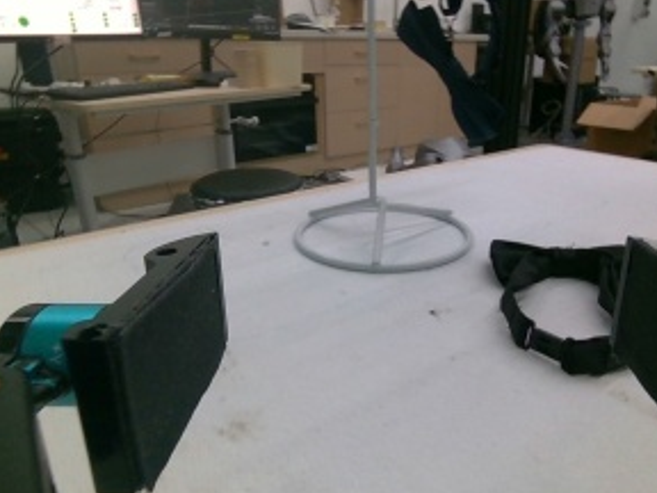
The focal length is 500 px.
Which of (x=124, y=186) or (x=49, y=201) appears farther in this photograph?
(x=49, y=201)

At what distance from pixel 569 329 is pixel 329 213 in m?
0.23

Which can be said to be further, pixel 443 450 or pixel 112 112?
pixel 112 112

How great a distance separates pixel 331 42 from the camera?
2.81 metres

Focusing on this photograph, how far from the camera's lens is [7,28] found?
55.92 inches

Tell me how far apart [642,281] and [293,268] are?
0.875 feet

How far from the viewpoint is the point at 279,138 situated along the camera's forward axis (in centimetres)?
281.3

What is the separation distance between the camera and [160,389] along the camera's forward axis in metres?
0.07

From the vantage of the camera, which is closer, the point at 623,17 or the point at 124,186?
the point at 124,186

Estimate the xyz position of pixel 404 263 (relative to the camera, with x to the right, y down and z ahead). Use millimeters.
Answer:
(54, 12, 343)

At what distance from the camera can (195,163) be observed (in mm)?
2066

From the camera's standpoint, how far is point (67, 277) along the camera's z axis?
0.34 m

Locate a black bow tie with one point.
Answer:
(553, 295)

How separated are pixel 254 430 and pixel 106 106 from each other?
130.1 centimetres

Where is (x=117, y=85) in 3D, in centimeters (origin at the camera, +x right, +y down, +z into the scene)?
(-63.4, -48.8, 154.3)

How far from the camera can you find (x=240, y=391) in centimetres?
22.4

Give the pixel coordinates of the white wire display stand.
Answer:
(377, 231)

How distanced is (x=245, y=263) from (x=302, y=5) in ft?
9.65

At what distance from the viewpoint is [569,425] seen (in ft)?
0.63
